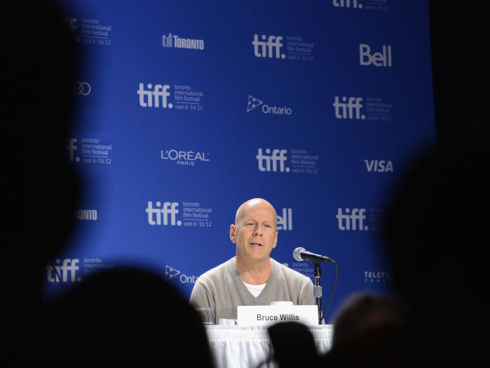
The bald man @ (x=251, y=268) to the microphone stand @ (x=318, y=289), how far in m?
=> Around 0.58 meters, point to point.
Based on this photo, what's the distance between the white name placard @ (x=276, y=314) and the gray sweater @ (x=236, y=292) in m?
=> About 0.79 meters.
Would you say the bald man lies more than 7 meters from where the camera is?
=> No.
